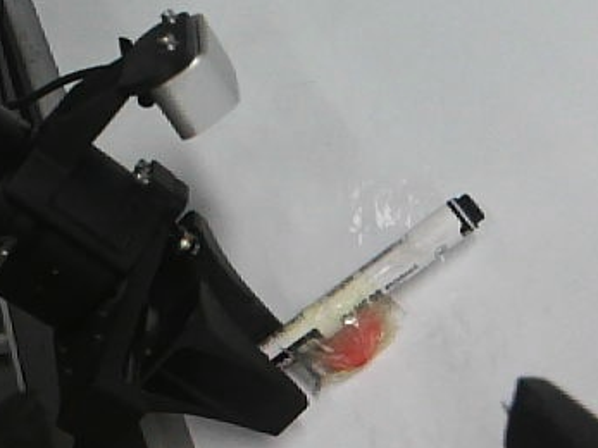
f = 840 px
1. Which one is closer up, the spot at (37, 207) or the spot at (288, 404)?
the spot at (37, 207)
2. Estimate the camera's range to the spot at (147, 185). A rough figure will do.
293 mm
3. Could you check if the spot at (481, 174) is closer to the camera than 500 mm? True or false?
true
